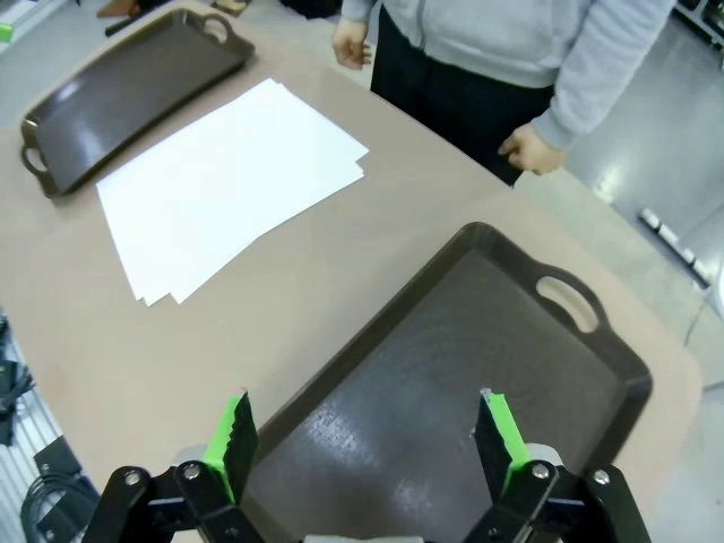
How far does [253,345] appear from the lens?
0.408 m

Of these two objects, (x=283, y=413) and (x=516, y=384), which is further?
(x=516, y=384)

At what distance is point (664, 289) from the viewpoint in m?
1.455

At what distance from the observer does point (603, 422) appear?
1.231ft

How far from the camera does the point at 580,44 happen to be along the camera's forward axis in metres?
0.433

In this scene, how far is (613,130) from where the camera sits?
1.816 meters

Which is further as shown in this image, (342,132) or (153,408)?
(342,132)

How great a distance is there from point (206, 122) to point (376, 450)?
0.481m

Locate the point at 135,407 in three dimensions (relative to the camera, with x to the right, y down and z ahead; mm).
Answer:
(-246, 133, 377)

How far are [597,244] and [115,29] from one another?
127.24 inches

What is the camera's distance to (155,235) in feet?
1.487

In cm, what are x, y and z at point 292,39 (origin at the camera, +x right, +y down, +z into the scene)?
(-39.9, -135.3, 195.1)

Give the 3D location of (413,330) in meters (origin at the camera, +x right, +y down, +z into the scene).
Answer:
(0.049, 0.047, 0.411)

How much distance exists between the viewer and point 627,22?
36.1 centimetres

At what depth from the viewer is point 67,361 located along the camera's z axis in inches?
15.37

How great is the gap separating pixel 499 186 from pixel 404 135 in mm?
142

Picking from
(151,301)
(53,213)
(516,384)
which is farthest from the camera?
(53,213)

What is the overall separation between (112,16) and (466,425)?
11.536 ft

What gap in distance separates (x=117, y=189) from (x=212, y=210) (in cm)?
16.1

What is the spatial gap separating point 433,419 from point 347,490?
10.7cm

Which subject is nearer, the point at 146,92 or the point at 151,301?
the point at 151,301

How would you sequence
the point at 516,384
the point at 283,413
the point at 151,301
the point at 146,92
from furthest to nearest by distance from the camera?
1. the point at 146,92
2. the point at 151,301
3. the point at 516,384
4. the point at 283,413

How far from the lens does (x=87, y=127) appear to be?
0.523m
